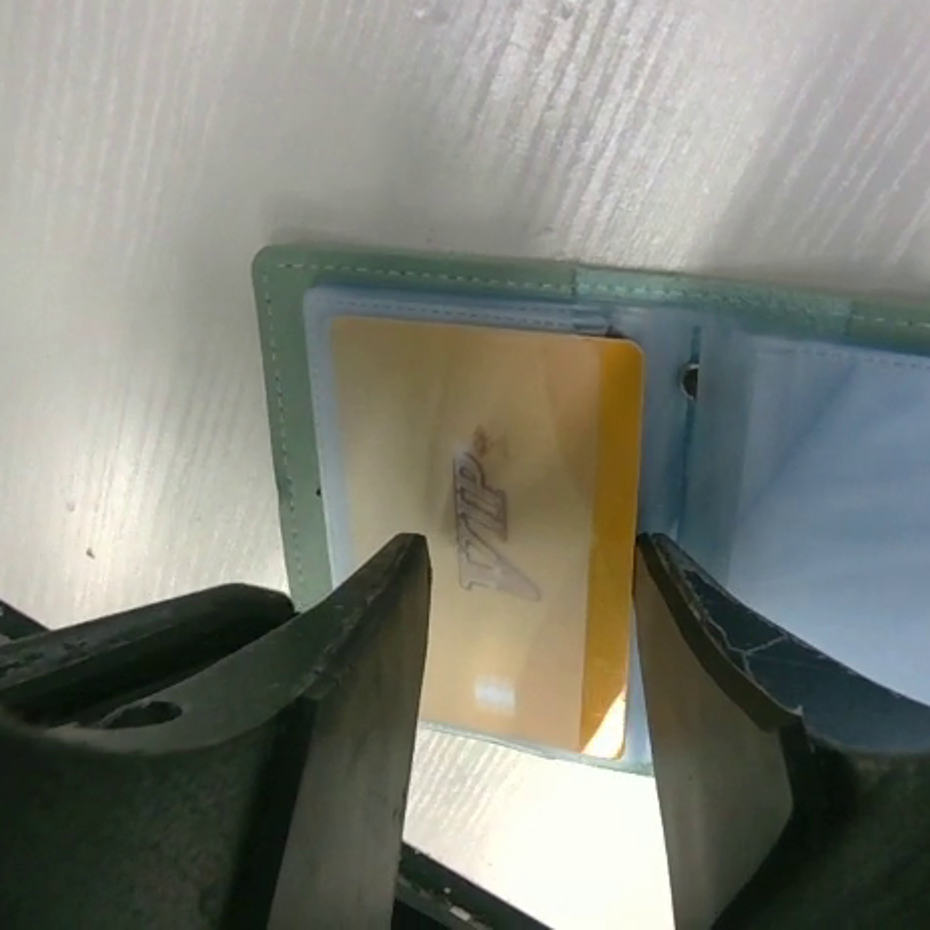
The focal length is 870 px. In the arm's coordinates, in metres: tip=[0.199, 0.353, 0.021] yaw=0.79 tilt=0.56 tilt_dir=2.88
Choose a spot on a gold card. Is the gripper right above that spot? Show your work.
Gold card: at (490, 413)
Where the gripper would land: (527, 549)
Error right in the image ~ -0.006 m
Error up in the image ~ 0.025 m
Image right, in the arm's axes = (cos(yaw), sin(yaw)) = (cos(0.79), sin(0.79)) = (0.704, 0.710)
Image up, in the arm's axes = (-sin(yaw), cos(yaw)) = (-0.710, 0.704)
Move = error right * image right + error up * image up = -0.006 * (0.704, 0.710) + 0.025 * (-0.710, 0.704) = (-0.022, 0.013) m
Goal = tip + move = (0.199, 0.353) + (-0.022, 0.013) = (0.177, 0.366) m
Distance to move = sqrt((-0.022)**2 + 0.013**2) = 0.026 m
Lined up (within 0.02 m)? 0.026 >= 0.02, so no
